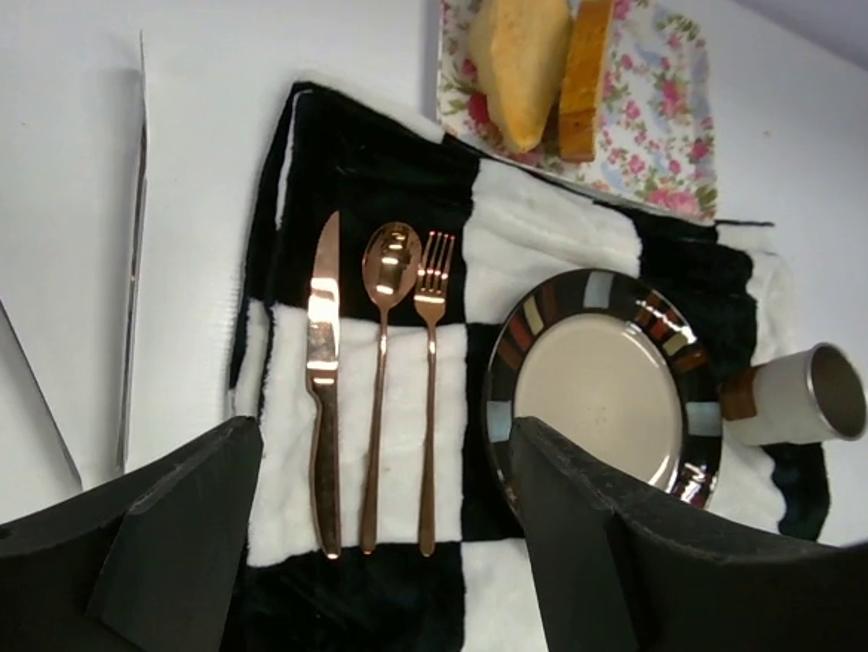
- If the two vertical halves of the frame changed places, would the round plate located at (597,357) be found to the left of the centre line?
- Yes
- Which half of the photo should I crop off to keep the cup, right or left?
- Left
